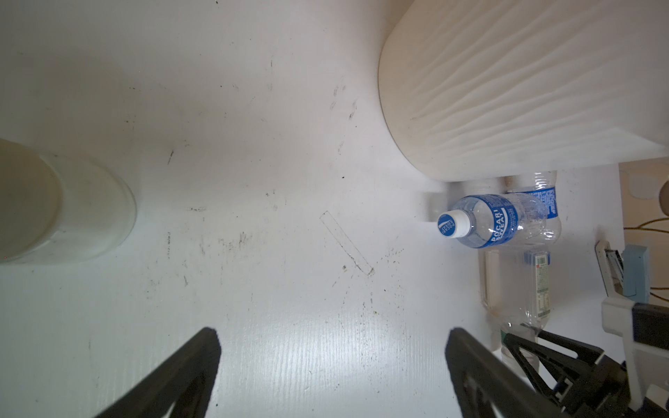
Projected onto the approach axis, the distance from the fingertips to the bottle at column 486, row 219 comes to 172 mm.
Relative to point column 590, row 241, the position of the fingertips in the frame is lower.
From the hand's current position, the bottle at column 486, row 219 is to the right.
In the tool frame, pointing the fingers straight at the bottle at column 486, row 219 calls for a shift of 176 mm to the right and 44 mm down.
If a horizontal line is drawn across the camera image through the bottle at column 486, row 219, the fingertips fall below it.
